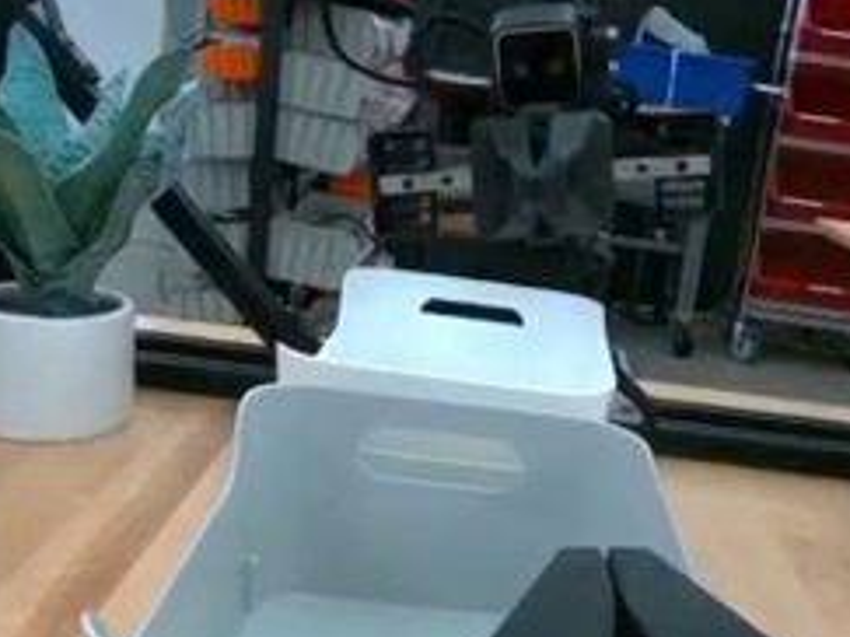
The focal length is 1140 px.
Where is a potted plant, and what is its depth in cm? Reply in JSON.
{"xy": [54, 176], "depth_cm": 60.0}
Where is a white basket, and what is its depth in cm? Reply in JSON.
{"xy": [404, 509], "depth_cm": 40.9}
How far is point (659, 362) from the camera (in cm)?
368.3
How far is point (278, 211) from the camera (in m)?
2.637
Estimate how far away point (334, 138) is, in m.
2.511
